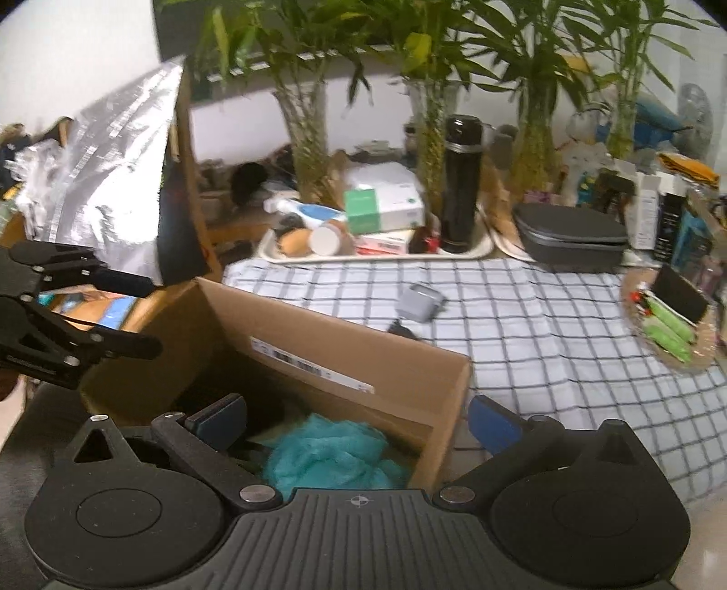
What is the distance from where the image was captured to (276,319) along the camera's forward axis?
277 mm

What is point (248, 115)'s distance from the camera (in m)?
1.08

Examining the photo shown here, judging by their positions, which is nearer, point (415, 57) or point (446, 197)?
point (415, 57)

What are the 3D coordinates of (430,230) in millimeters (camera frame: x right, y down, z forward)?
(132, -159, 615)

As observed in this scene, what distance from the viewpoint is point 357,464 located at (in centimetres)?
22.6

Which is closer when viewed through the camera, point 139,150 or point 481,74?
point 481,74

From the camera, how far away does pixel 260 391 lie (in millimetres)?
335

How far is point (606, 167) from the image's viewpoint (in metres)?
0.55

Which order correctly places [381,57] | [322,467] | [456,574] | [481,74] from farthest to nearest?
[381,57] > [481,74] > [322,467] > [456,574]

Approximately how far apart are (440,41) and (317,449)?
0.62 metres

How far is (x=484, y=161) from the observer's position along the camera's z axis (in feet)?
1.62

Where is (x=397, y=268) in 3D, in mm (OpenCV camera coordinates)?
(63, -79, 573)

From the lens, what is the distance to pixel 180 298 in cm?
29.2

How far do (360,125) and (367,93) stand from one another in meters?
0.12

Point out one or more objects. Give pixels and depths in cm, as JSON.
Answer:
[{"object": "teal cloth", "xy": [332, 454], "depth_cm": 23.1}]

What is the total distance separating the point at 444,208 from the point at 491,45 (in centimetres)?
36.1

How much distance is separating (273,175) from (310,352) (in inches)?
34.18

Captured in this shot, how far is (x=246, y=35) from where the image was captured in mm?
416
